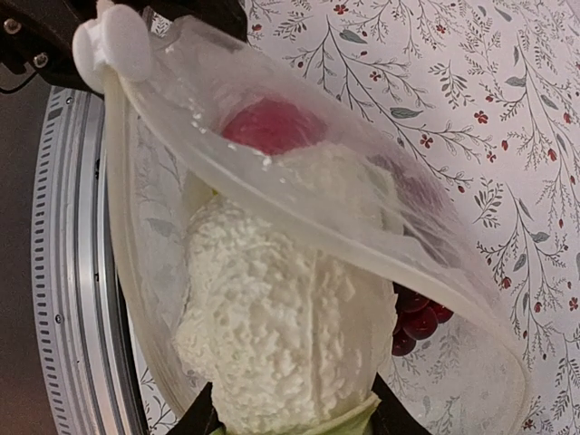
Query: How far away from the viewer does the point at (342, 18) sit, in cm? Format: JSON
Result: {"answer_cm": 31.2}
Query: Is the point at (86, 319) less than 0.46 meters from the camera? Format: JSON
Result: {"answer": true}
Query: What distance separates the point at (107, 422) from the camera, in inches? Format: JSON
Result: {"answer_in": 9.7}
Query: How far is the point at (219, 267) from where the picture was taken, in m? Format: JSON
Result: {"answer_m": 0.060}
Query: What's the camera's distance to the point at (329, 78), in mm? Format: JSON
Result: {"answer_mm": 297}
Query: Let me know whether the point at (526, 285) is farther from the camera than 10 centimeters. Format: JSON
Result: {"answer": true}
